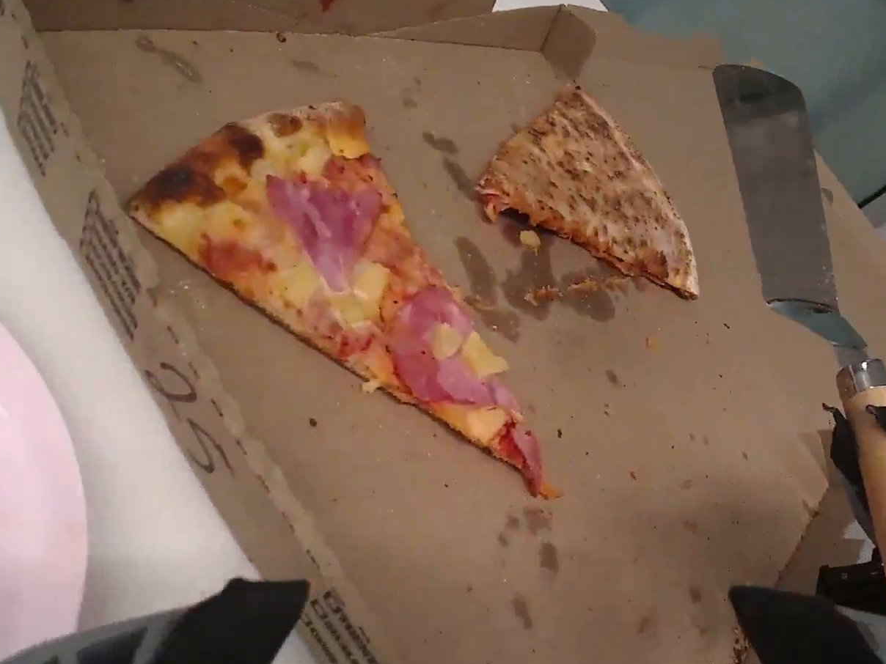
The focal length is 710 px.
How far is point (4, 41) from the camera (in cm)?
21.7
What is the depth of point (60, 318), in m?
0.226
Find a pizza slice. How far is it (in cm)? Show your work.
Pixel: (570, 168)
Edges: (518, 131), (651, 279)
Size in pixels = sqrt((651 - 518)^2 + (279 - 131)^2) = 199 px
Physical size ≈ 13.1 cm
Distance = focal length * physical size / size in pixels = 710 * 13.1 / 199 = 46.7 cm
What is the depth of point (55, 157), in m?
0.216
